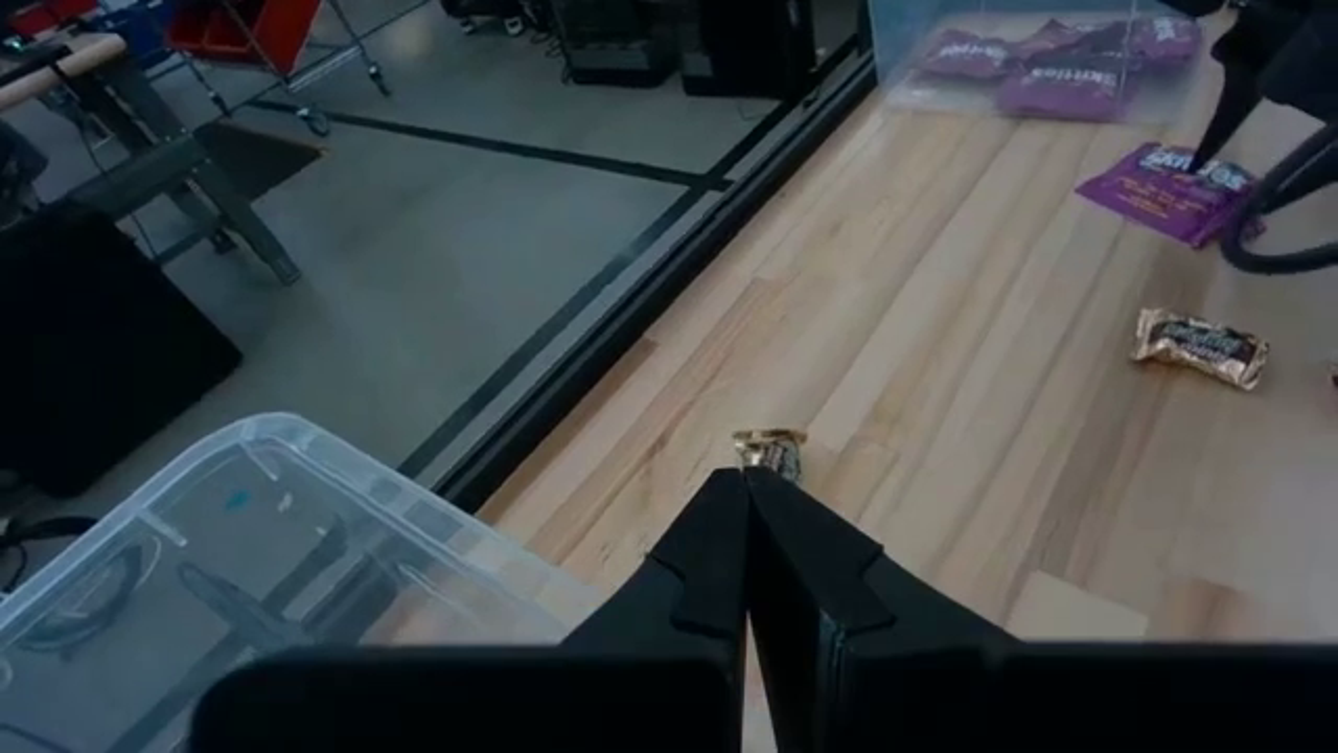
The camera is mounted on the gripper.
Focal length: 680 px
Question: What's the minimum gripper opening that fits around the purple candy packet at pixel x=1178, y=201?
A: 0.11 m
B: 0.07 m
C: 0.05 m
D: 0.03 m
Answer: B

